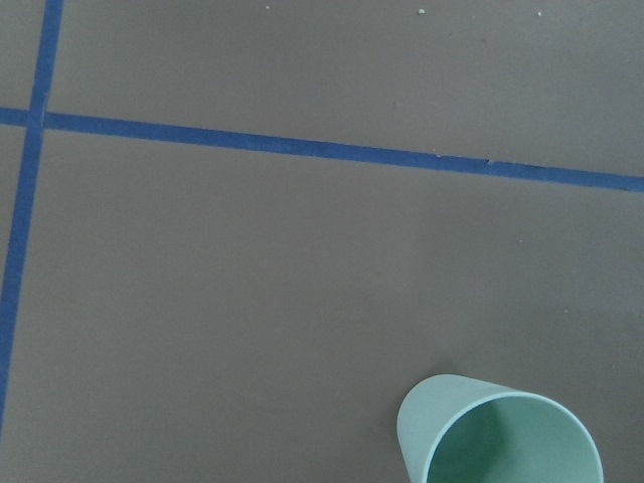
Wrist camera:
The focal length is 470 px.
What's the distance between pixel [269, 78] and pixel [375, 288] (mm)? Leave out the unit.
141
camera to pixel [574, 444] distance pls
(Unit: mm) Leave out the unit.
223
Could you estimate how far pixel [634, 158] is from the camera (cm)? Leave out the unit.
29.4
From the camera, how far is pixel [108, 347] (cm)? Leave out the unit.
26.4
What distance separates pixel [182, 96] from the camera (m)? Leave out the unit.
0.277
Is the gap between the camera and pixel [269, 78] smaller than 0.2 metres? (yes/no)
no
